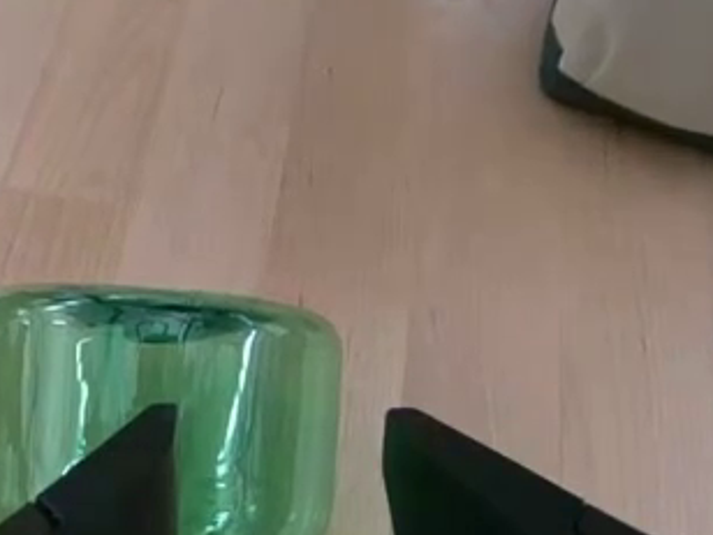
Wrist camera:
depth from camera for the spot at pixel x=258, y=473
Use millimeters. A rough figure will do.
about 128 millimeters
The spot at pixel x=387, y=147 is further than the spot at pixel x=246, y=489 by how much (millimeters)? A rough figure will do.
about 139 millimeters
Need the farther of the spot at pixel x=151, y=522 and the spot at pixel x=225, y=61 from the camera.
the spot at pixel x=225, y=61
